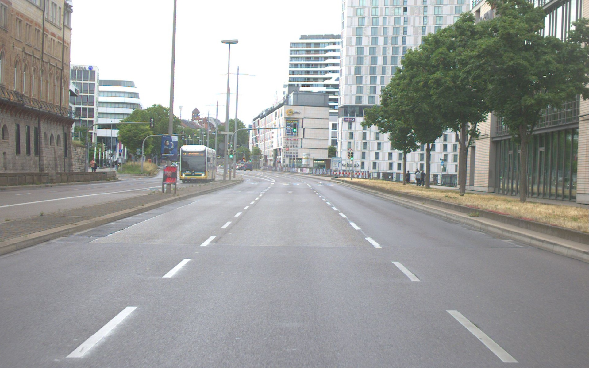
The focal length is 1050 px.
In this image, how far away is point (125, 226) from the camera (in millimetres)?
26013

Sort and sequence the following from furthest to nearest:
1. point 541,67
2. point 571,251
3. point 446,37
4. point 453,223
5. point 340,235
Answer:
1. point 446,37
2. point 541,67
3. point 453,223
4. point 340,235
5. point 571,251

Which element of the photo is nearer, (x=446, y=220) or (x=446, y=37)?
(x=446, y=220)

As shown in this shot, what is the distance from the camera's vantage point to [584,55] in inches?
1642

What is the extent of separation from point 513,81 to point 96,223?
23.8m

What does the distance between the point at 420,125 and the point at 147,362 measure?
225 ft

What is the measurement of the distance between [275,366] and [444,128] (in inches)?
2571

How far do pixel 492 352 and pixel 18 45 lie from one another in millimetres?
71081

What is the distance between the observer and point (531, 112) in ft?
139

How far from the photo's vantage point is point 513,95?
4275cm

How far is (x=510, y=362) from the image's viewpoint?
27.6 feet

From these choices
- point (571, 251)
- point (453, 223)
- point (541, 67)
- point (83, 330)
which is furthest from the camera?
point (541, 67)

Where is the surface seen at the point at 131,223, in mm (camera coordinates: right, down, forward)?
(-4171, 1105, 27284)

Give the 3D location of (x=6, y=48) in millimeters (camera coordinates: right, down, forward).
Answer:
(-19658, -8983, 72331)

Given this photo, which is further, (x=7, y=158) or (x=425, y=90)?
(x=7, y=158)

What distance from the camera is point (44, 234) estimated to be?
67.8 ft

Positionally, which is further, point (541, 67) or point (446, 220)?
point (541, 67)

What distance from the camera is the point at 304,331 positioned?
983 centimetres

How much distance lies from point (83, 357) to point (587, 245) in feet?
42.6

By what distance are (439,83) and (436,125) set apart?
14.8 m

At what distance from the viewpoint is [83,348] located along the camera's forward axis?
8677 mm

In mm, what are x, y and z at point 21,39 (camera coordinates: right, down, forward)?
(-20187, -10390, 78234)

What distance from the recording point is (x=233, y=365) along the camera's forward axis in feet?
26.6
